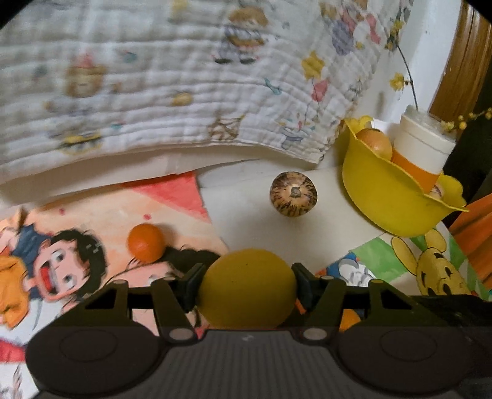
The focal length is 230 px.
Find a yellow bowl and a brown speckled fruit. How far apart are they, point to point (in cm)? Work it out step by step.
Yellow bowl: at (385, 193), depth ≈ 23.0 cm
Brown speckled fruit: at (292, 191), depth ≈ 23.6 cm
Offset across the image ≈ 11.2 cm
Depth offset = 23.6 - 23.0 = 0.6 cm
Straight-line distance = √(offset across the image² + depth offset²) = √(11.2² + 0.6²) = 11.2 cm
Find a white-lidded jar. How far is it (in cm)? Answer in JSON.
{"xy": [422, 149], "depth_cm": 20.4}
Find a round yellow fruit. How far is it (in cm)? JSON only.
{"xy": [248, 288], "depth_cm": 11.2}
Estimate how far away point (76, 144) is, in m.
0.12
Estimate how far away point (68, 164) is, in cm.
14.0
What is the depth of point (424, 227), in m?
0.23
